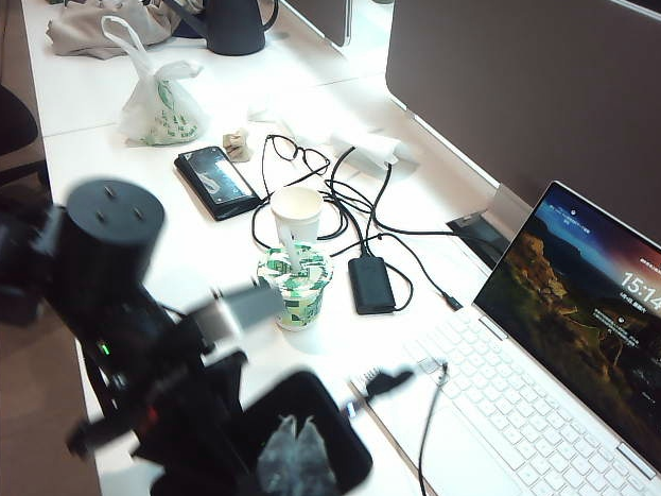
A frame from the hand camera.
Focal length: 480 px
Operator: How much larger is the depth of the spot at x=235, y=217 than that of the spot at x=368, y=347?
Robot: 168 mm.
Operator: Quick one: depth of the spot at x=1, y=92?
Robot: 1432 mm.
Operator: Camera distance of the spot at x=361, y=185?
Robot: 855 mm.
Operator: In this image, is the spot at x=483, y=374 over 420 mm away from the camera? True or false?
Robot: True.
